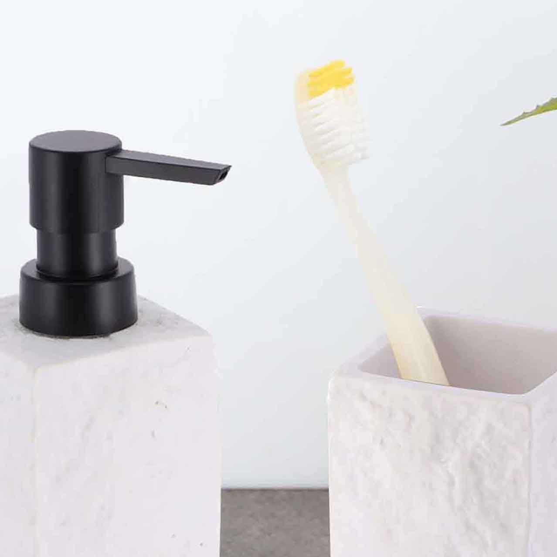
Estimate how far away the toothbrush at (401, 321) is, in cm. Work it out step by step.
Edges: (316, 66), (412, 380)
True size across the line of sight ≈ 9.5 cm
Size in pixels = √((412 − 316)² + (380 − 66)²) = 328 px
Focal length ≈ 3400 px
Depth = focal length × true size ÷ size in pixels = 3400 × 9.5 ÷ 328 = 98.5 cm
